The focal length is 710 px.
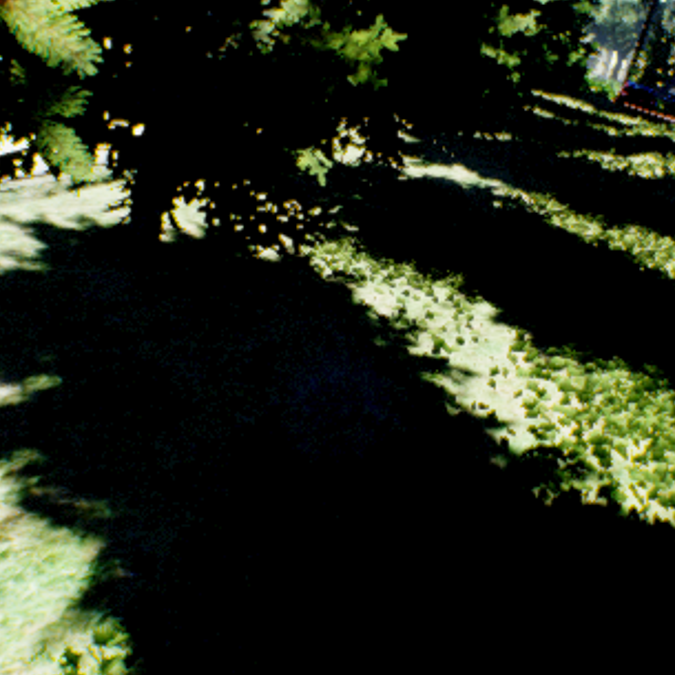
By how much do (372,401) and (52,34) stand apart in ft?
12.0

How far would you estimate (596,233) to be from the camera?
10.1 metres

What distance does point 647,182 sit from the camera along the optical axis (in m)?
12.8

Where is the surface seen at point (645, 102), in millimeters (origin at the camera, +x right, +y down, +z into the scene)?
(15346, -11722, 32645)

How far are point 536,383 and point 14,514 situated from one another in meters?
3.61

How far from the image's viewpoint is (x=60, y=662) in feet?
10.2

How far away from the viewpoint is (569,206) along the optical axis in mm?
11044

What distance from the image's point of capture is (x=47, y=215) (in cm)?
740

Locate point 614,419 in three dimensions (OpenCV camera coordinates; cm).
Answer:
(205, 58, 507)

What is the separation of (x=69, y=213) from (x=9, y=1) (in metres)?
5.79

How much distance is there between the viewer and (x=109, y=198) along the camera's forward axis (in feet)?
27.1

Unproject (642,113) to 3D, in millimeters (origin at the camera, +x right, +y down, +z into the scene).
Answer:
(11977, -8782, 25708)

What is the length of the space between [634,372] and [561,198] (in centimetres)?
645

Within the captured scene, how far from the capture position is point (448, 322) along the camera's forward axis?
22.4 ft

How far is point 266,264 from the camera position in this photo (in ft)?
24.7

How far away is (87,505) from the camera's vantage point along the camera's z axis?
3.94 meters
